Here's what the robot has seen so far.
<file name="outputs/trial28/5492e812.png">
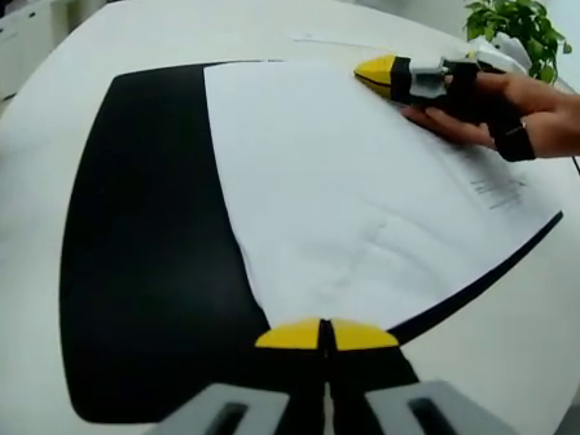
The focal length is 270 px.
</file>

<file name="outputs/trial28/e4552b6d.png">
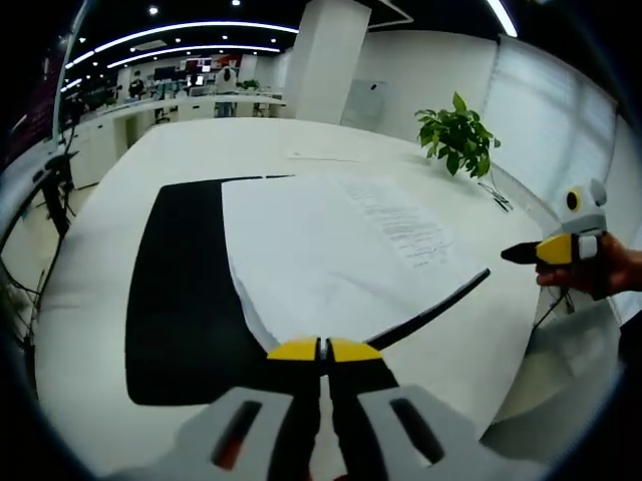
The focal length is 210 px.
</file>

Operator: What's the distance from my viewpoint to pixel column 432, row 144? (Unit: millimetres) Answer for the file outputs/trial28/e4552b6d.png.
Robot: 710 millimeters.
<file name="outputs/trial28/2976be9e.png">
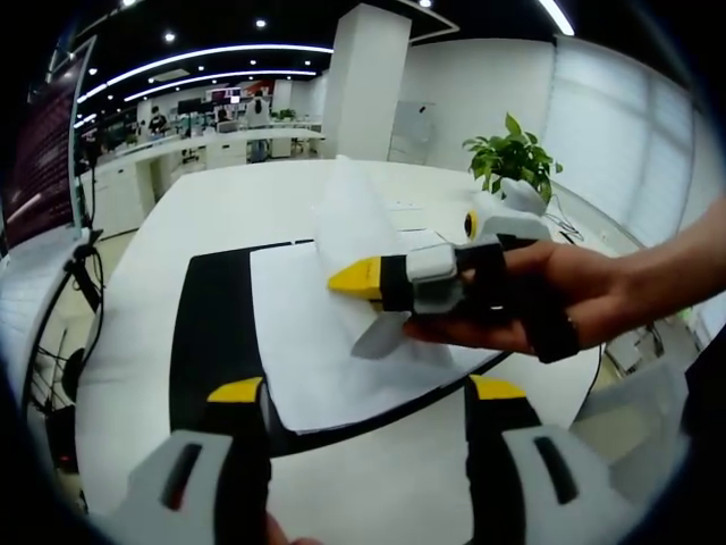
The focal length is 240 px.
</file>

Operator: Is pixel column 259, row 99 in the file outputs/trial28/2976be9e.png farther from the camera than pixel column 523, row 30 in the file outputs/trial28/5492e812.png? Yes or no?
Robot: Yes.
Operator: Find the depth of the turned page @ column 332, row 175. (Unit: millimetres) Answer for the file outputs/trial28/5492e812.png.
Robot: 185 millimeters.
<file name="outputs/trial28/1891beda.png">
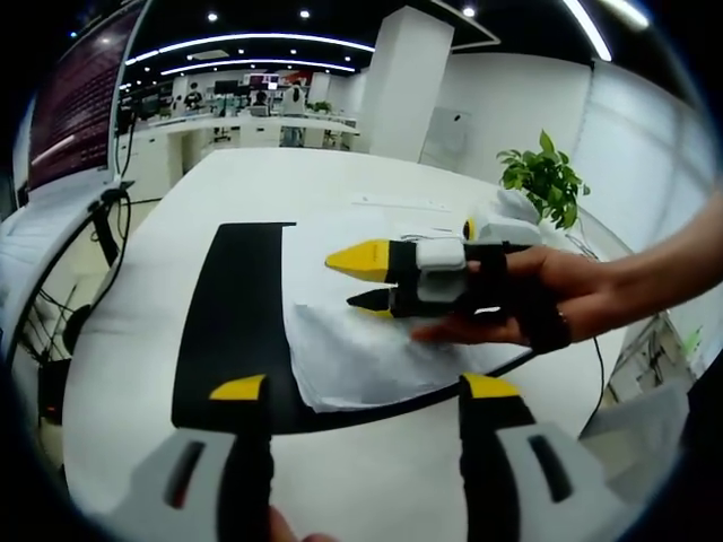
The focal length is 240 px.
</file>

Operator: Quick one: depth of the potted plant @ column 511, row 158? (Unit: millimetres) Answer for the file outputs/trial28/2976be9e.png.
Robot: 691 millimeters.
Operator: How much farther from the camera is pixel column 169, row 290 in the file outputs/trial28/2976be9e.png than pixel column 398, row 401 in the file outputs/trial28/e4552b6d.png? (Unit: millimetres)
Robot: 211 millimeters.
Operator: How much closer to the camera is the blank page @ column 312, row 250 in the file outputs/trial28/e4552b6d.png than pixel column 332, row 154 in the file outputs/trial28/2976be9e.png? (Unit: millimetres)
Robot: 2470 millimeters.
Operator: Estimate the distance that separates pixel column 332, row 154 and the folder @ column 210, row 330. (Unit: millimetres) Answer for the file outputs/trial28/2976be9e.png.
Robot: 2912 millimeters.
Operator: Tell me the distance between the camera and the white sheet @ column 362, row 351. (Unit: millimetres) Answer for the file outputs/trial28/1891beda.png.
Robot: 216 millimeters.
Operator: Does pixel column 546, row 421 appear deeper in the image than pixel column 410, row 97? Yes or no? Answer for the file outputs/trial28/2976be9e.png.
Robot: No.
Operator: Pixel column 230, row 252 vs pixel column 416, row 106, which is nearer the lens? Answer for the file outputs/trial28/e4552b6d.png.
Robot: Pixel column 230, row 252.
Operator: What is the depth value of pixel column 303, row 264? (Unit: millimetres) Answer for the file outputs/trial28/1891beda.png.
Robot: 304 millimeters.
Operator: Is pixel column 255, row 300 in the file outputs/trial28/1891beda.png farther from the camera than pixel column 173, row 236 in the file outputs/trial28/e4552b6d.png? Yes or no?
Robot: Yes.
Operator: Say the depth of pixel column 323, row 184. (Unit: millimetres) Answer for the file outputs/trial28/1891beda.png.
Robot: 572 millimeters.
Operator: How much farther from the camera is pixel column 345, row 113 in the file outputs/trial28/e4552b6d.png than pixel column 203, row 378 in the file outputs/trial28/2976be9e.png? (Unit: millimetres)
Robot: 3130 millimeters.
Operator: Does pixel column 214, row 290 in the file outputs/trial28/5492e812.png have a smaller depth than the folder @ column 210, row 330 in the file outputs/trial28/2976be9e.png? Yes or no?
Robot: Yes.
